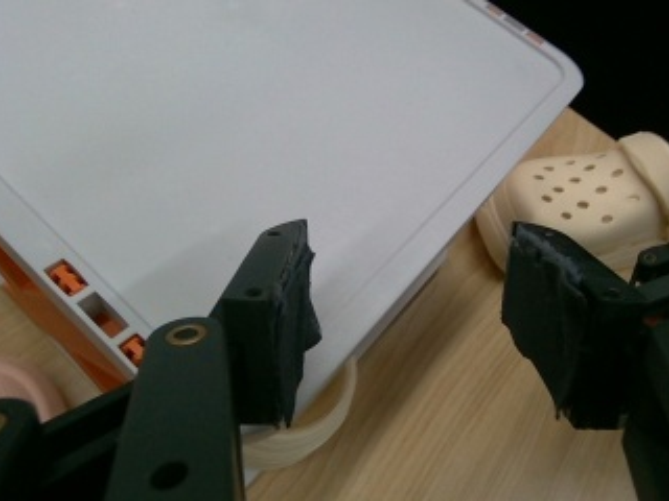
Estimate how far from the lens point (195, 253) is. (in centimetres) Leave out the unit.
=> 12.4
Is point (314, 115) farther from the camera than point (529, 462), or is it the other way around?
=> point (529, 462)
How far is point (256, 230) from me, looking through this camera? (in centimetres) Leave out the unit.
=> 13.3
the camera and point (527, 191) less than 20 cm apart?
=> no
Quick one: point (308, 351) nearer the lens than point (483, 360)?
=> yes
So how far is point (529, 462) from point (195, 253)? (in centimetres) Leave out the unit.
=> 26.8
